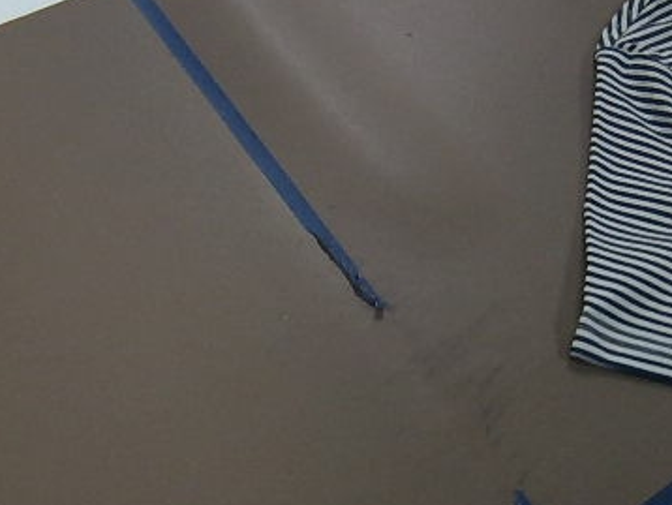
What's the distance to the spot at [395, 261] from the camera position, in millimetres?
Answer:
442 millimetres.
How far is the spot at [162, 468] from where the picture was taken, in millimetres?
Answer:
379 millimetres.
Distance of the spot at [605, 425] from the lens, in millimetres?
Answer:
408 millimetres.
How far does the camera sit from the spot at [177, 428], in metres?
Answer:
0.388 metres.
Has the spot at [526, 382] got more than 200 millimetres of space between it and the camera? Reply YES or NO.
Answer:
YES.
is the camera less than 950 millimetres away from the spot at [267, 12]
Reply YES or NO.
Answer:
YES.
